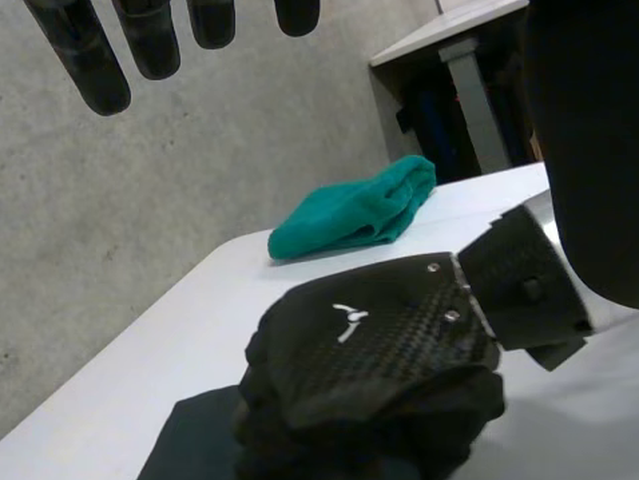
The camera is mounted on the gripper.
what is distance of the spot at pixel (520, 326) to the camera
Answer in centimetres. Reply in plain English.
The depth of the spot at pixel (520, 326) is 25 cm.

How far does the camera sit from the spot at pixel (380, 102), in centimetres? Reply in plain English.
As far as I can tell, the spot at pixel (380, 102) is 177 cm from the camera.

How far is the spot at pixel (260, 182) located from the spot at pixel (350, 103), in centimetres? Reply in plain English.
The distance separating the spot at pixel (260, 182) and the spot at pixel (350, 103) is roughly 57 cm.

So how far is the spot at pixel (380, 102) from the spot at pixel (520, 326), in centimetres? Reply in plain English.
Measured in 3D, the distance from the spot at pixel (380, 102) to the spot at pixel (520, 326) is 161 cm.

